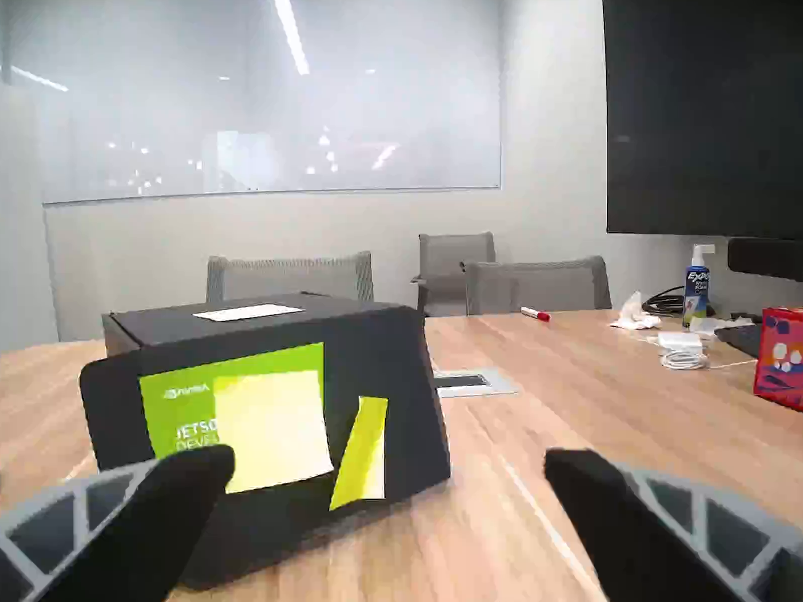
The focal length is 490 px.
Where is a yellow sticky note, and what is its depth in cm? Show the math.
Pixel: (271, 421)
Opposite edges: (264, 374), (280, 483)
Span in the image = √((280 − 264)² + (483 − 374)²) = 110 px
Physical span ≈ 7.5 cm
Depth = focal length × physical span / span in the image = 490 × 7.5 / 110 = 33.4 cm
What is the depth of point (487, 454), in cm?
48.4
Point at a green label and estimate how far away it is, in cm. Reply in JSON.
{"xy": [177, 397], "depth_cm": 30.2}
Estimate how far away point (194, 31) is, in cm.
266.0
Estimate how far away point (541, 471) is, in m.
0.445
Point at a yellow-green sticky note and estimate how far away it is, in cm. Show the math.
Pixel: (360, 480)
Opposite edges: (357, 500), (380, 397)
Span in the image = √((380 − 357)² + (500 − 397)²) = 106 px
Physical span ≈ 7.9 cm
Depth = focal length × physical span / span in the image = 490 × 7.9 / 106 = 36.5 cm
